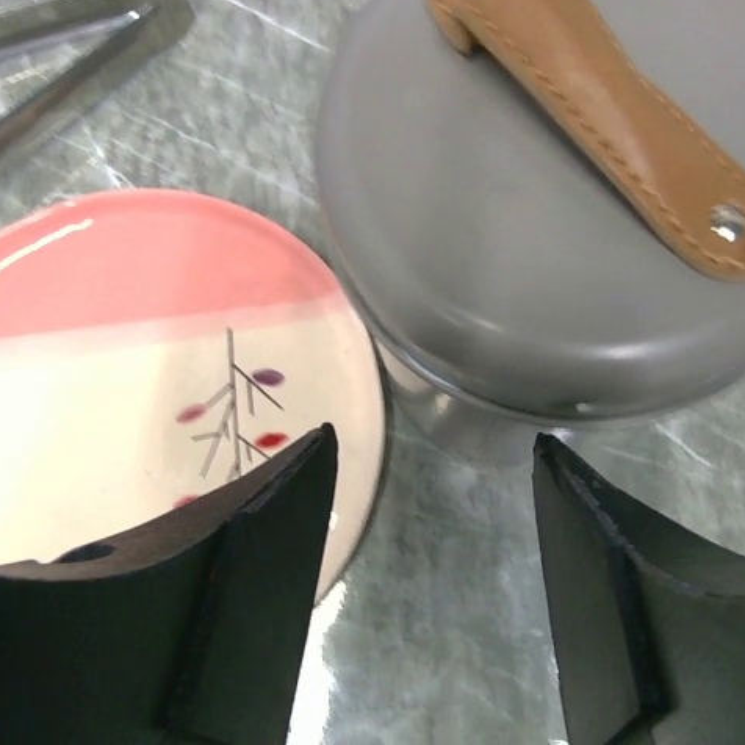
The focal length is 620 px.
Is the fingertip distance to the cream-and-pink plate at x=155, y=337 shorter than 10 inches? Answer in JSON.
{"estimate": true}
Is the gripper to the left of the grey lid in the image? Answer in JSON.
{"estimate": true}
